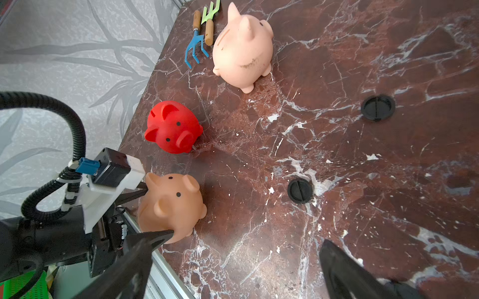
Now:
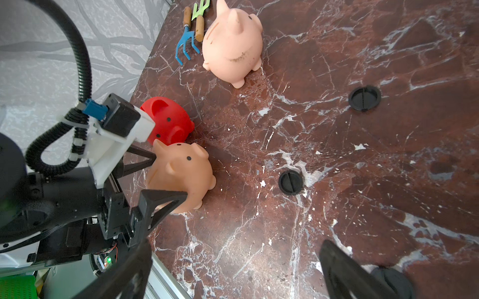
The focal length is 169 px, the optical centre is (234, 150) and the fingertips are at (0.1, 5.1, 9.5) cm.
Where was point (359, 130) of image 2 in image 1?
[372, 140]
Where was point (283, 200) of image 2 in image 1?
[292, 208]
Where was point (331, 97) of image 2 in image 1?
[342, 105]
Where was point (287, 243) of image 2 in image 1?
[296, 252]
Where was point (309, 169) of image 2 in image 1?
[319, 177]
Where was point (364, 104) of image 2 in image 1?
[377, 113]
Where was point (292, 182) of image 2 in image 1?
[301, 190]
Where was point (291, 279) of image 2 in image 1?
[299, 288]
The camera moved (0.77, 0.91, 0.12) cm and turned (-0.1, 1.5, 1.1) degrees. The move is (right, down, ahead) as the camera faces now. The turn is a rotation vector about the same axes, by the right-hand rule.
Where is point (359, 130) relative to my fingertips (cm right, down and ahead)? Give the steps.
Same point in image 1: (372, 140)
Lens distortion: small
Without the rotation = (372, 140) rotated by (0.1, -1.5, -1.1) degrees = (365, 137)
Shift in y = 137 − 130 = 7 px, too small to triangulate
Depth by eye ≈ 23.0 cm
Right of the camera ≈ 17.2 cm
Down from the camera ≈ -2.5 cm
From the fingertips = (right, down, depth) − fingertips = (17.2, -2.5, 23.0) − (0.1, 5.1, 9.5) = (17.1, -7.6, 13.5) cm
Would the fingertips close on that exact spot? no
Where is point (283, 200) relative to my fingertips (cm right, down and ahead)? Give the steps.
Same point in image 1: (292, 208)
Lens distortion: small
Without the rotation = (292, 208) rotated by (0.1, -1.5, -1.1) degrees = (288, 206)
Shift in y = 206 − 200 = 6 px, too small to triangulate
Depth by eye ≈ 25.7 cm
Right of the camera ≈ 7.5 cm
Down from the camera ≈ 7.1 cm
From the fingertips = (right, down, depth) − fingertips = (7.5, 7.1, 25.7) − (0.1, 5.1, 9.5) = (7.4, 2.0, 16.2) cm
Would the fingertips close on that exact spot? no
